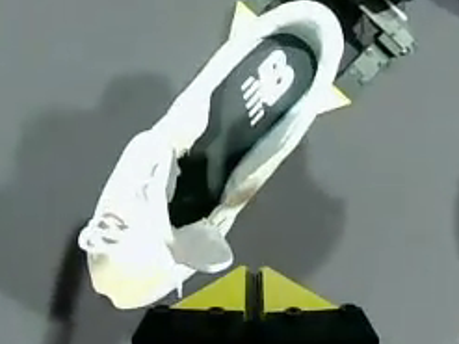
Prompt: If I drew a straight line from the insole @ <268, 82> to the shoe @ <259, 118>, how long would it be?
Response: 2.9 centimetres

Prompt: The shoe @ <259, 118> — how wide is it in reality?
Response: 8.9 centimetres

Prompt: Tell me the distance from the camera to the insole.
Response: 31.7 centimetres

